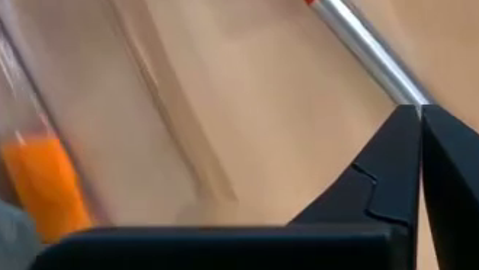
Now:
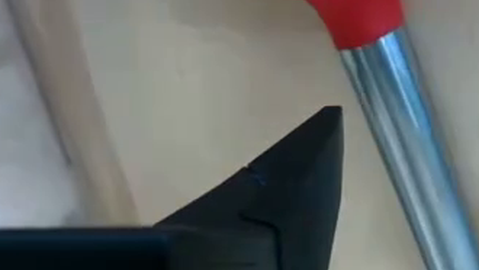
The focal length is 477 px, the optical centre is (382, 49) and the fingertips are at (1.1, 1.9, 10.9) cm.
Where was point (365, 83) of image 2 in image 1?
[327, 17]
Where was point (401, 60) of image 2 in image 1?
[341, 3]
